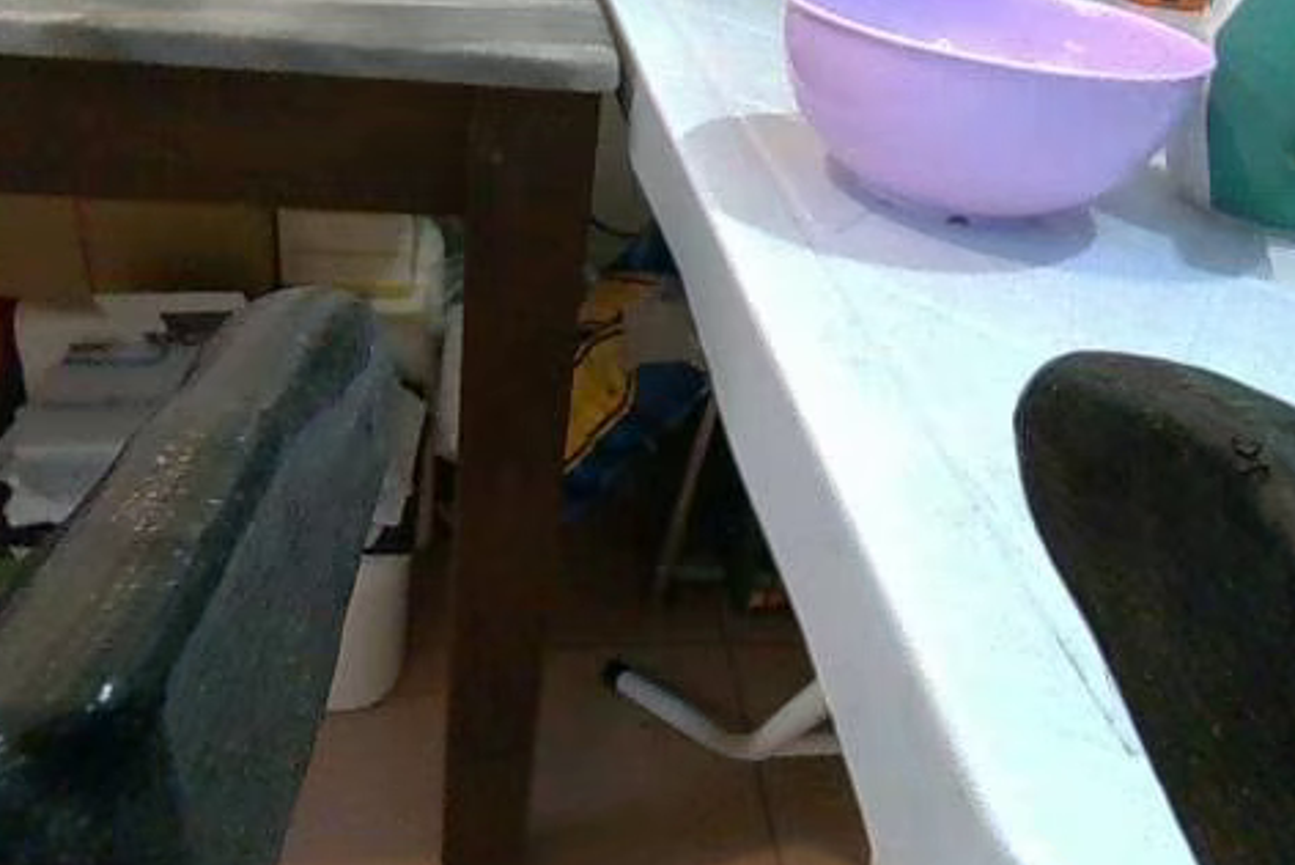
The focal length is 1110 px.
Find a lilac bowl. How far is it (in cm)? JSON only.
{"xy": [989, 97], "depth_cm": 31.9}
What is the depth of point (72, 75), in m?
0.49
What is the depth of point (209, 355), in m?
0.09
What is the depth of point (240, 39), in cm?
48.0
